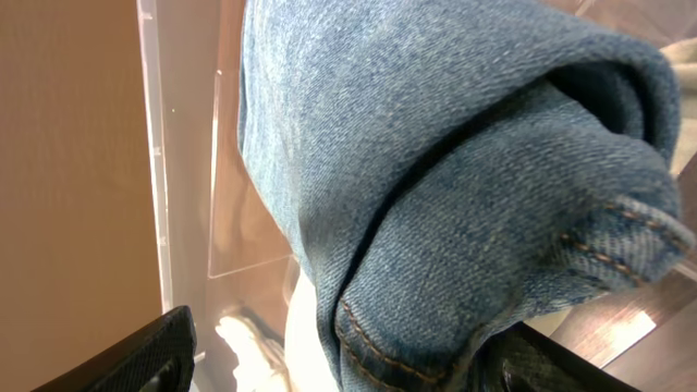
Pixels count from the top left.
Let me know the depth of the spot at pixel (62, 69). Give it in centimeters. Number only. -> 31.5
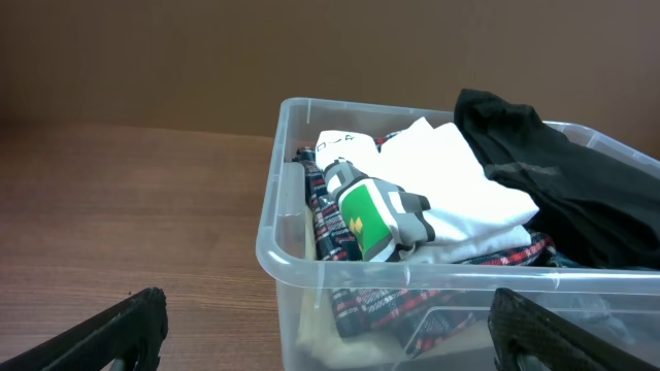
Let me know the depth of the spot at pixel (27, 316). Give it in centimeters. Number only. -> 26.3
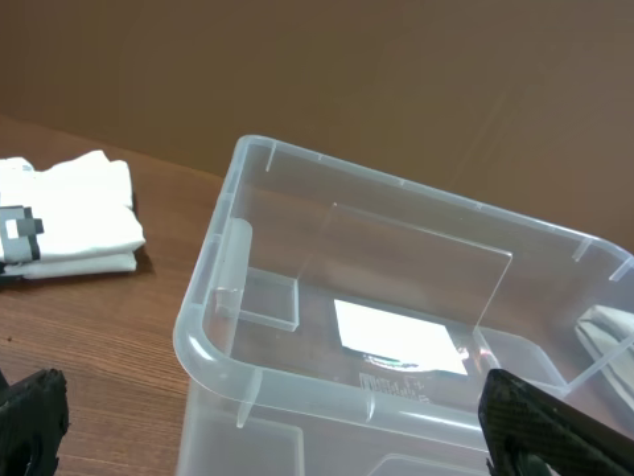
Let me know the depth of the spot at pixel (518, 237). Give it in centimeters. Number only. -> 43.5
